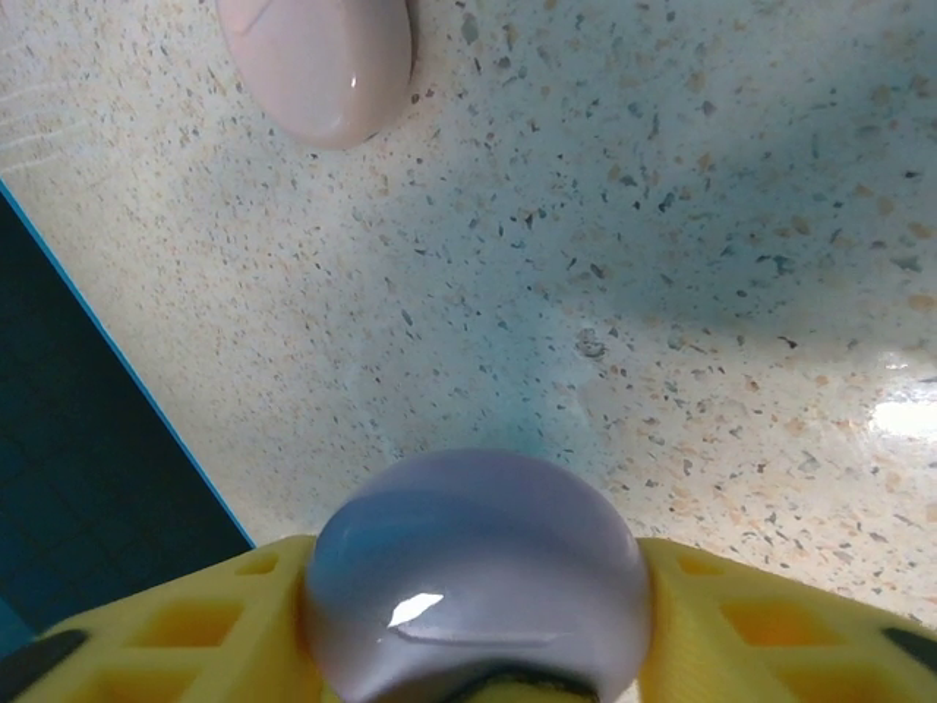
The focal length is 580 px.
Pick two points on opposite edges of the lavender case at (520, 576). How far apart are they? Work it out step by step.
Real span ≈ 4.5 cm
Opposite edges: (306, 576), (647, 576)
Span in pixels = 647 − 306 = 341 px
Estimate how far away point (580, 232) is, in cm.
12.0
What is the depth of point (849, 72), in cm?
7.8
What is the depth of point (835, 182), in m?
0.086
